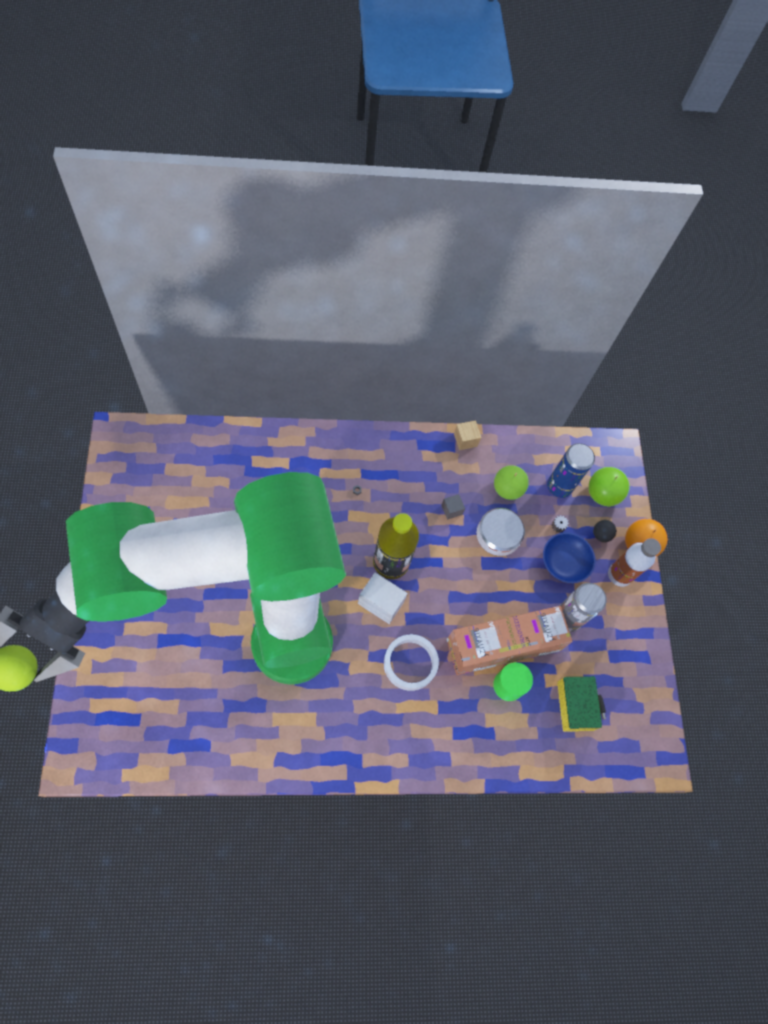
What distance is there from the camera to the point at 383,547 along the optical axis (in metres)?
1.331

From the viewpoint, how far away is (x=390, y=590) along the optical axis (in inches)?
54.31

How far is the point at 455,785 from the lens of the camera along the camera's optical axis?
52.13 inches

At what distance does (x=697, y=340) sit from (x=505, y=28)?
152.6 centimetres

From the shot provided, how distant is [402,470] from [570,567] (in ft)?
1.194

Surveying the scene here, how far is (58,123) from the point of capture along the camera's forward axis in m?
2.758

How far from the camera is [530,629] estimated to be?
1363 mm

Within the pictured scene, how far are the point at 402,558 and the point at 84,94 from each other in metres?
2.395

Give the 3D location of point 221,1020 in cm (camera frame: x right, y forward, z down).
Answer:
(-36.5, 179.7, 114.1)

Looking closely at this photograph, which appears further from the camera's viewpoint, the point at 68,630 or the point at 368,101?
the point at 368,101

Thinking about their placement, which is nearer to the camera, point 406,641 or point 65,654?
point 65,654

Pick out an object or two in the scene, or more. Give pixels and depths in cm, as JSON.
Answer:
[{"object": "sponge", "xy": [579, 703], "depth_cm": 135.3}, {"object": "can", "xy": [571, 470], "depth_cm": 143.7}]

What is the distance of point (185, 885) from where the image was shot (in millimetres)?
1895

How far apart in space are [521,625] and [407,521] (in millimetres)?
277

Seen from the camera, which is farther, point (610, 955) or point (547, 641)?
point (610, 955)

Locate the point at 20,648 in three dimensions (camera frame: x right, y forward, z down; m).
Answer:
(-0.495, 1.091, 0.186)

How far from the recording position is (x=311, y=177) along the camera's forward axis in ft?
4.407

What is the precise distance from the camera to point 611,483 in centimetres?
148.9
